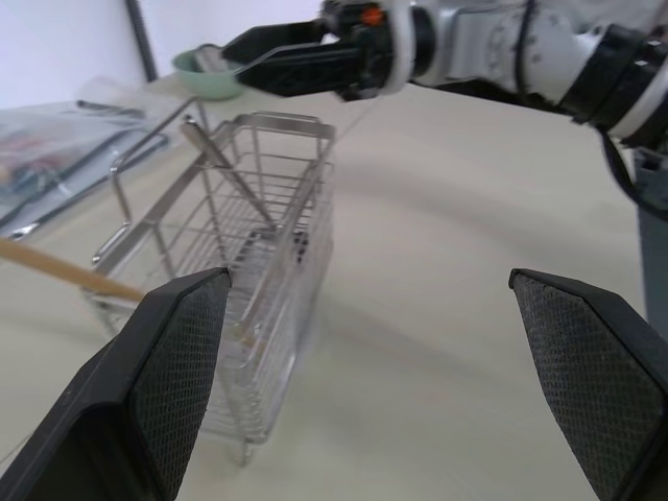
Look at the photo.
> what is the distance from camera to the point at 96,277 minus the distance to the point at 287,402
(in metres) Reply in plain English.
Looks like -0.105 m.
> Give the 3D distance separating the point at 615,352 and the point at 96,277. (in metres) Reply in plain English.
I get 0.198 m.
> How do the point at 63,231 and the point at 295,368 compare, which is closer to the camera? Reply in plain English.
Pretty sure it's the point at 295,368.
